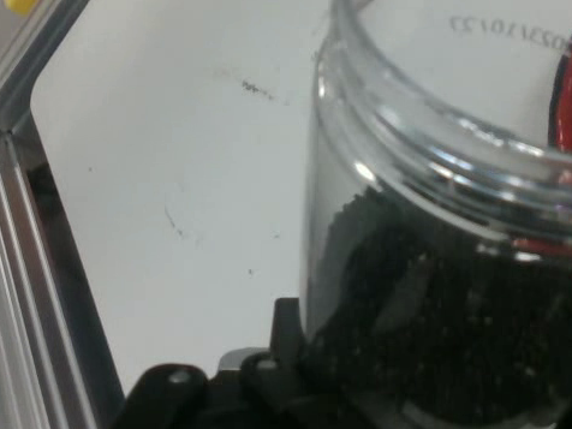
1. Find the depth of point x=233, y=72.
54 centimeters
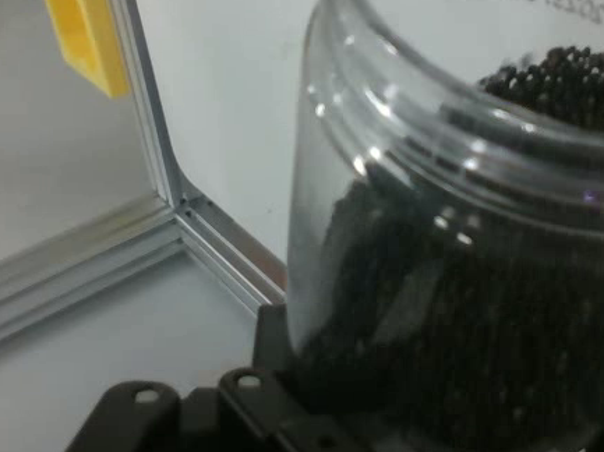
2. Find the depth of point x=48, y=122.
129 centimeters
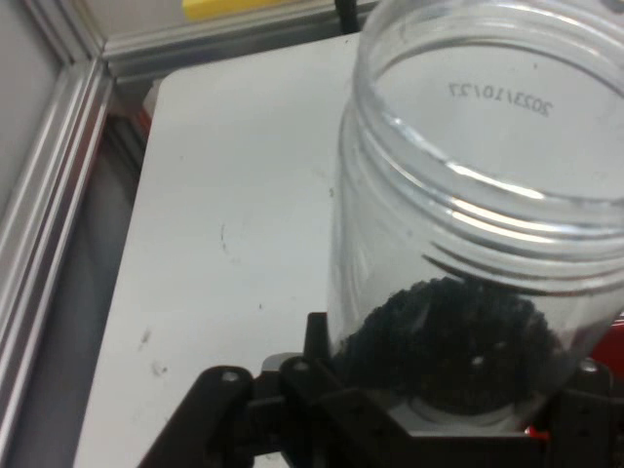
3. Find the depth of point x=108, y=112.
92 centimeters
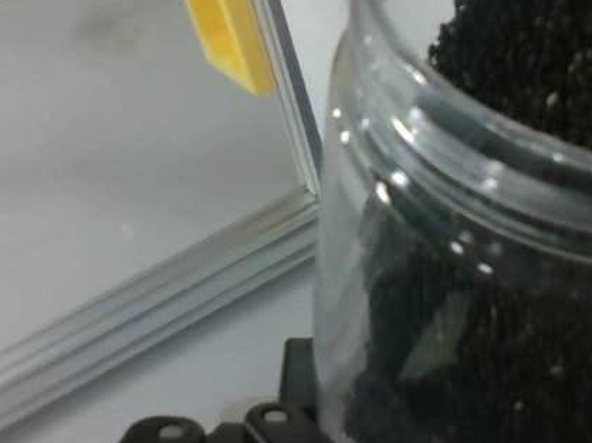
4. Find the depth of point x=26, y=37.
175 centimeters
